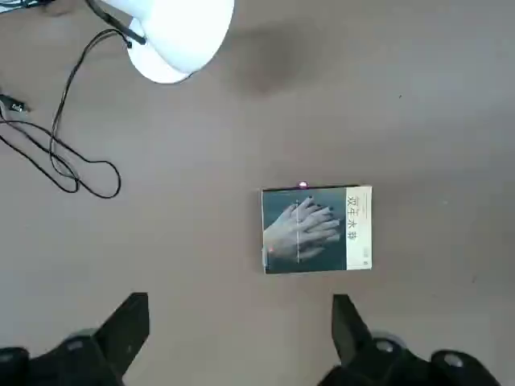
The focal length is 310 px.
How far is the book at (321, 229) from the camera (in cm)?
60.0
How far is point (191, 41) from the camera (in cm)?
30.1
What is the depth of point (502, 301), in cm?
62.8
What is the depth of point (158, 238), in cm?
63.6
